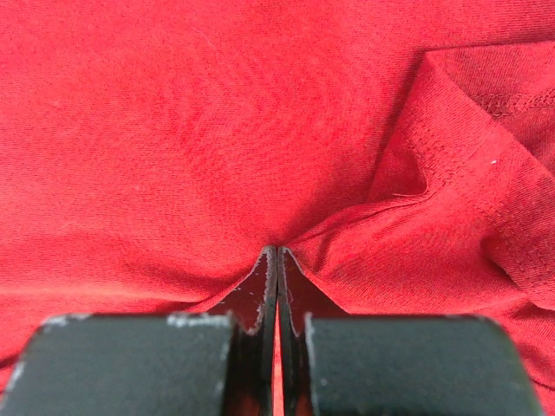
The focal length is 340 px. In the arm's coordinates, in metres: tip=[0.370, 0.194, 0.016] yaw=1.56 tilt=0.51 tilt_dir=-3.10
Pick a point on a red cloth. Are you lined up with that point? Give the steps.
Red cloth: pixel (182, 136)
Where the gripper would land: (276, 255)
Gap right in the image ~ -0.036 m
Gap up in the image ~ 0.053 m
Image right, in the arm's axes = (cos(yaw), sin(yaw)) = (cos(1.56), sin(1.56)) = (0.011, 1.000)
Image up, in the arm's axes = (-sin(yaw), cos(yaw)) = (-1.000, 0.011)
Move = gap right * image right + gap up * image up = -0.036 * (0.011, 1.000) + 0.053 * (-1.000, 0.011) = (-0.053, -0.035) m
New position = tip + move = (0.370, 0.194) + (-0.053, -0.035) = (0.317, 0.159) m
Length of the move = sqrt((-0.053)**2 + (-0.035)**2) = 0.064 m
Lined up (within 0.02 m)? 0.064 >= 0.02, so no
